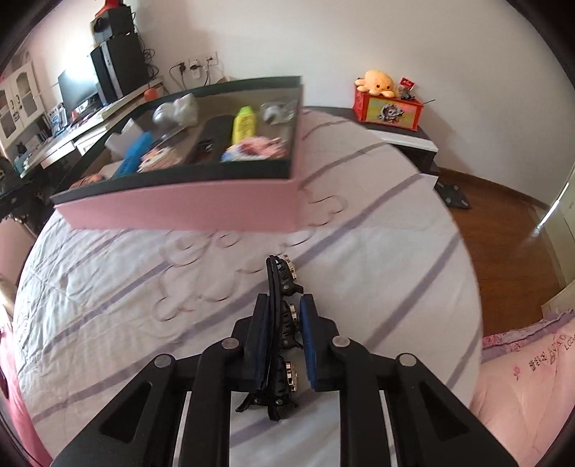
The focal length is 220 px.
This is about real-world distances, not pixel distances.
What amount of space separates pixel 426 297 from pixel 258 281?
109mm

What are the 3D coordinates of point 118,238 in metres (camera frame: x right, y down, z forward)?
(-0.157, -0.007, 0.168)

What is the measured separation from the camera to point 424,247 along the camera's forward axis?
0.139 m

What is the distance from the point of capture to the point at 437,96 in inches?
32.74

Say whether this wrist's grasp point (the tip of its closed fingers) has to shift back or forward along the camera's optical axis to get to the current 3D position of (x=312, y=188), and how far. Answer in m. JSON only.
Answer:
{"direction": "forward", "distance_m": 0.051}

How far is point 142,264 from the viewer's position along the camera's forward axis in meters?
0.150

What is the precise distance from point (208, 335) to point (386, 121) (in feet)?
3.813

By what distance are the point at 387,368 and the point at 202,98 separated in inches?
14.95

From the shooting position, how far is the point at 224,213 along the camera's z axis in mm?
146

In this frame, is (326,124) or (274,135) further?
(326,124)

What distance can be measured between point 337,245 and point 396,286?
0.048m

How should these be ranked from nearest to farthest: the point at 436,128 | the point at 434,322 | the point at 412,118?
the point at 434,322, the point at 412,118, the point at 436,128

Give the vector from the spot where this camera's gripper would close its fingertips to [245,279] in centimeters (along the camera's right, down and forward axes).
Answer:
(-2.5, -1.5, 0.8)

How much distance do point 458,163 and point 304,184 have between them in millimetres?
1690

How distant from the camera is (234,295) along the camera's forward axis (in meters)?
0.131

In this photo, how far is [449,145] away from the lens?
1072 mm

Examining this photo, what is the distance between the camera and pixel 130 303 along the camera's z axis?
131 millimetres

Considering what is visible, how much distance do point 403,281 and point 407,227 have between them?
4.8 cm

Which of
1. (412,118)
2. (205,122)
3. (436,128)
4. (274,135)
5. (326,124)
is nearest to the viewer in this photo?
(274,135)

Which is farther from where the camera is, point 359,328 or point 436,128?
point 436,128

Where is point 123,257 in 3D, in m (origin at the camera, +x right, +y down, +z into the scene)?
(-0.138, 0.010, 0.155)

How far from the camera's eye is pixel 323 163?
0.656 ft

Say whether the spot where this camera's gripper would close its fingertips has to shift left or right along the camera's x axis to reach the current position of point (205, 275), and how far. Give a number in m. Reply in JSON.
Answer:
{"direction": "left", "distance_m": 0.053}

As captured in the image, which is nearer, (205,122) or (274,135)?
(274,135)

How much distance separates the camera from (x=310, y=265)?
139mm

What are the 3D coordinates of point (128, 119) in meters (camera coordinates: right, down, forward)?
(-0.253, -0.206, 0.250)

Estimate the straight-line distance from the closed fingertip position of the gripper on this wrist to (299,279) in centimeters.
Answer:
1.9
